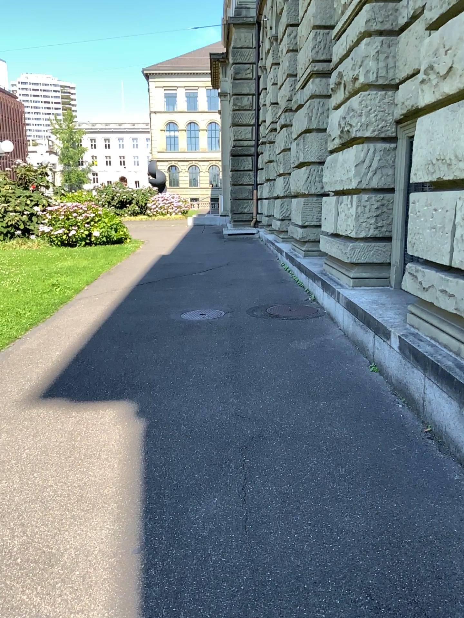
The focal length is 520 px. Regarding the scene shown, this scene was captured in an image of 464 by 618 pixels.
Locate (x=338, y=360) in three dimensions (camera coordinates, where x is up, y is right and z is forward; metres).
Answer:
(-0.50, 0.93, 4.45)

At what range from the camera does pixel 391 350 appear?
12.9 feet

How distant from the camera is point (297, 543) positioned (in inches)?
86.3

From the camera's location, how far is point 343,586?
195 centimetres

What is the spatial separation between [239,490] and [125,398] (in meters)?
1.49

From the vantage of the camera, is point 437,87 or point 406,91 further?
point 406,91

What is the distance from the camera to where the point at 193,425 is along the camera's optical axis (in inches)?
133

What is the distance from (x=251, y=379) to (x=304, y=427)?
3.06ft

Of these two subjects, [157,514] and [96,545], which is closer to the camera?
[96,545]

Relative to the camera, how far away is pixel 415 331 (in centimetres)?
362

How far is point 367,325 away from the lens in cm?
475

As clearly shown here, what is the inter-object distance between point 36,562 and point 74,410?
1567mm

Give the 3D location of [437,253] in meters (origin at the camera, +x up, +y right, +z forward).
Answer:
(0.31, 1.33, 3.33)

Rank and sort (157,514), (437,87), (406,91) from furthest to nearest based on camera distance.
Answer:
(406,91) > (437,87) > (157,514)

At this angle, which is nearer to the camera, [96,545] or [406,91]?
[96,545]

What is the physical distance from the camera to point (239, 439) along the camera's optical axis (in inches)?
124

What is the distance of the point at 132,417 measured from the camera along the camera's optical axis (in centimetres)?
351

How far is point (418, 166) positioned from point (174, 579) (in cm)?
286

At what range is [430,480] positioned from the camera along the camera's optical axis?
8.55ft

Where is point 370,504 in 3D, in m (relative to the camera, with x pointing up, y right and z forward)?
(-0.96, 0.65, 2.43)

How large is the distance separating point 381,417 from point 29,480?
215 centimetres

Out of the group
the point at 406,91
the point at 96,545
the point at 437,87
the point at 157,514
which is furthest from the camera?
the point at 406,91

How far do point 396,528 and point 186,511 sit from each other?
959mm
